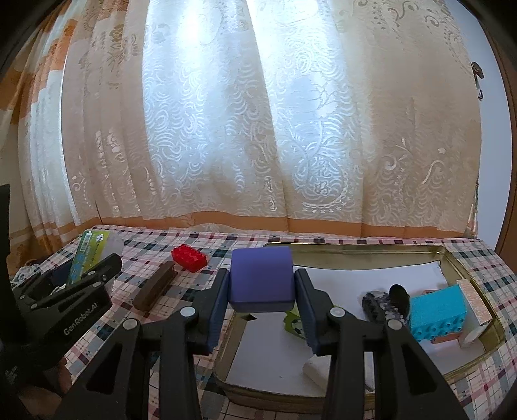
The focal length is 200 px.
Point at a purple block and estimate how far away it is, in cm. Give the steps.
Position in the image: (261, 273)
Endpoints: (261, 247), (262, 312)
Size in the image = sqrt((262 - 261)^2 + (312 - 247)^2) = 65 px
Actual size: about 4.0 cm
Depth = focal length * actual size / size in the image = 200 * 4.0 / 65 = 12.3 cm
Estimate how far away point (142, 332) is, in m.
0.062
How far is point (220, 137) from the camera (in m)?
0.350
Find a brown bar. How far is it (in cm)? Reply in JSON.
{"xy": [153, 288], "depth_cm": 22.9}
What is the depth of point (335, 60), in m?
0.221
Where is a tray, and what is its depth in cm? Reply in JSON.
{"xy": [318, 256], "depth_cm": 26.5}
